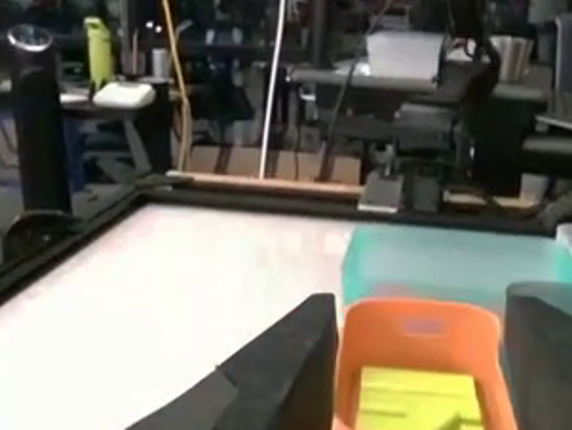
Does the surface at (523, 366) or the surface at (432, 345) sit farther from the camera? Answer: the surface at (432, 345)
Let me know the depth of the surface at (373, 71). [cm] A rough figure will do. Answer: ~106cm
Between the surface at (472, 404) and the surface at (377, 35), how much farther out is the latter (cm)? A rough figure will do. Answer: ~68cm
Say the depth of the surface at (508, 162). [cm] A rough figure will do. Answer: ~103cm
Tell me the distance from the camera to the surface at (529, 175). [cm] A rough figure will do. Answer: ~104cm
